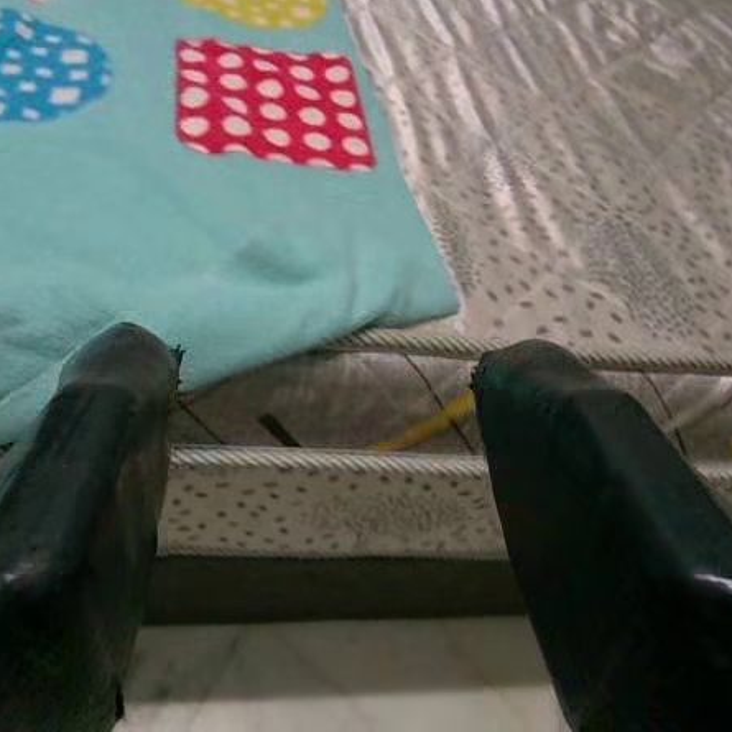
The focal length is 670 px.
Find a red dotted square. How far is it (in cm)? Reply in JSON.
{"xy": [270, 106], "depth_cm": 46.7}
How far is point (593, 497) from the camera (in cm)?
6.6
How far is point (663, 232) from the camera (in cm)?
47.5
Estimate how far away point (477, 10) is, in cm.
67.5
